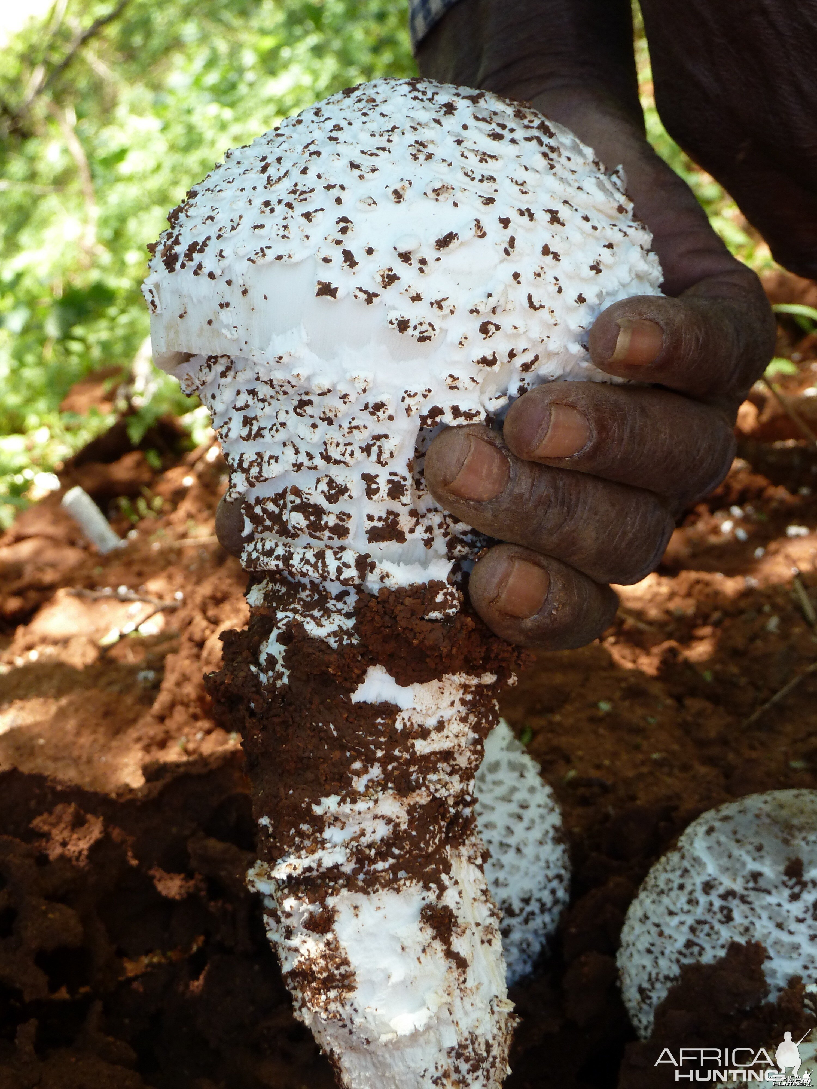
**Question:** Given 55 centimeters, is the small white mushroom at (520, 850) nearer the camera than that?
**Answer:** Yes.

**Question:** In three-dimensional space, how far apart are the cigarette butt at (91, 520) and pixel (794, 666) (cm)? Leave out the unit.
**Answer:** 29.9

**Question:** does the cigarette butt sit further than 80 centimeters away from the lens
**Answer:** No.

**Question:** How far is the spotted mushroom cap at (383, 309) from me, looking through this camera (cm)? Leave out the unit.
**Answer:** 24.5

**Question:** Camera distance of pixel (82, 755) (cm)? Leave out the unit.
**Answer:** 35.9

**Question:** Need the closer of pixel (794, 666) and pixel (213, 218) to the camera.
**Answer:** pixel (213, 218)

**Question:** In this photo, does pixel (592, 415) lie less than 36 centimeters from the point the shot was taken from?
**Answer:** Yes.

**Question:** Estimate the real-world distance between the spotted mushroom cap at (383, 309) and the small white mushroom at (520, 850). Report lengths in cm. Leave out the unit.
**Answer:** 14.2

